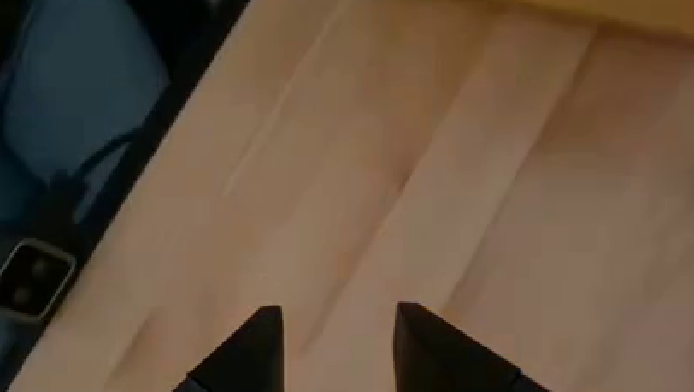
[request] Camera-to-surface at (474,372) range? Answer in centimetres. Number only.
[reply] 7.6
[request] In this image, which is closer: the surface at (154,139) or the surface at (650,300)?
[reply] surface at (650,300)
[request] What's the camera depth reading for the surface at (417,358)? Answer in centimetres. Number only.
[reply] 8.6
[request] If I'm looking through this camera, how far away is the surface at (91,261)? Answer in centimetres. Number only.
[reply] 32.3
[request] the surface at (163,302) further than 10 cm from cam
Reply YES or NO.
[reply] YES
